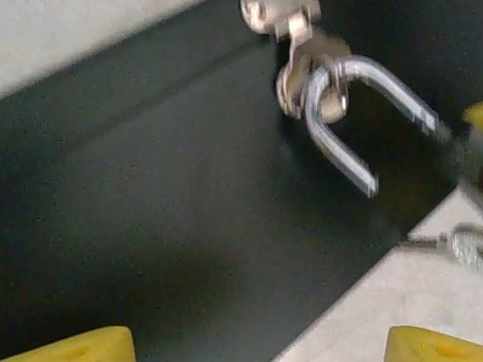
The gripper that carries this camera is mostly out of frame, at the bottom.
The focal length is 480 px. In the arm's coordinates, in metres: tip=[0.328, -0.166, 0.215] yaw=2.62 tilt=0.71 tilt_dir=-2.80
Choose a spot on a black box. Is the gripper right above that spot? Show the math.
Black box: at (117, 218)
Going straight down, the gripper lands at: (208, 323)
Offset right in the picture: about -0.022 m
Offset up in the picture: about 0.026 m
Picture right, in the arm's axes = (cos(yaw), sin(yaw)) = (cos(2.62), sin(2.62)) = (-0.867, 0.498)
Picture up, in the arm's axes = (-sin(yaw), cos(yaw)) = (-0.498, -0.867)
Move = offset right * picture right + offset up * picture up = -0.022 * (-0.867, 0.498) + 0.026 * (-0.498, -0.867) = (0.006, -0.033) m
Goal = tip + move = (0.328, -0.166) + (0.006, -0.033) = (0.334, -0.199) m
Distance to move = sqrt(0.006^2 + (-0.033)^2) = 0.034 m
Lined up (within 0.02 m)? 0.034 >= 0.02, so no
